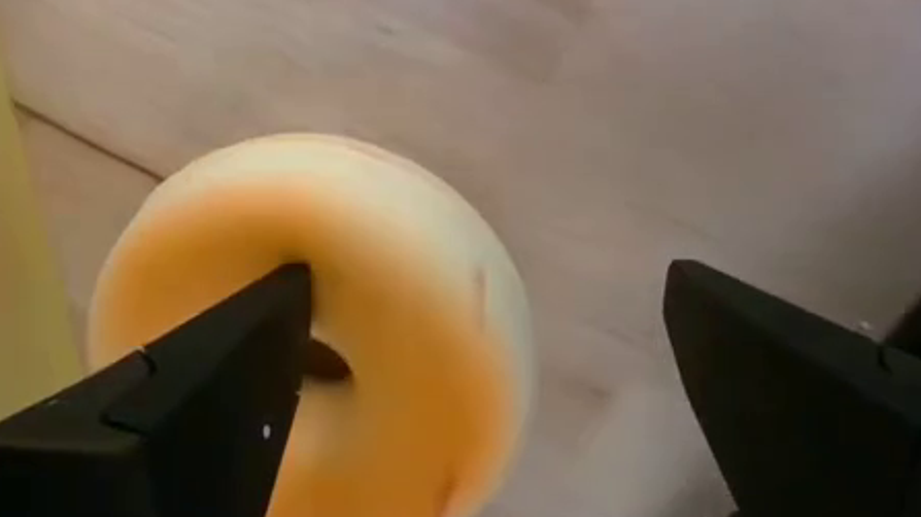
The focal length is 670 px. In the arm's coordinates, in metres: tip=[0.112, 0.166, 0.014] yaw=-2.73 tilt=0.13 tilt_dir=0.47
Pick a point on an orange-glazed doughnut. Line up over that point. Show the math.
Orange-glazed doughnut: at (404, 439)
Going straight down, the gripper lands at: (505, 288)
Gap right in the image ≈ -0.017 m
Gap up in the image ≈ -0.029 m
Image right, in the arm's axes = (cos(yaw), sin(yaw)) = (cos(-2.73), sin(-2.73)) = (-0.916, -0.400)
Image up, in the arm's axes = (-sin(yaw), cos(yaw)) = (0.400, -0.916)
Move = gap right × image right + gap up × image up = -0.017 × (-0.916, -0.400) + (-0.029) × (0.400, -0.916) = (0.004, 0.033) m
Goal = tip + move = (0.112, 0.166) + (0.004, 0.033) = (0.116, 0.199) m
Length of the move = √(0.004² + 0.033²) = 0.033 m
Lined up already (within 0.02 m)? 0.033 ≥ 0.02, so no
